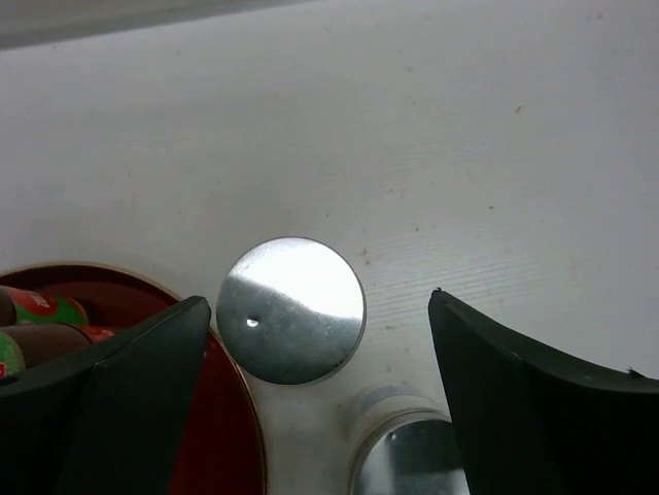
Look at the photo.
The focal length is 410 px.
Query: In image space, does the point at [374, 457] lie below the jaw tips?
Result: yes
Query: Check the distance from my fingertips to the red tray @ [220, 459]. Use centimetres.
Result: approx. 19 centimetres
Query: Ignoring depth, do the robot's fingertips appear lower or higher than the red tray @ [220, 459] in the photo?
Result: higher
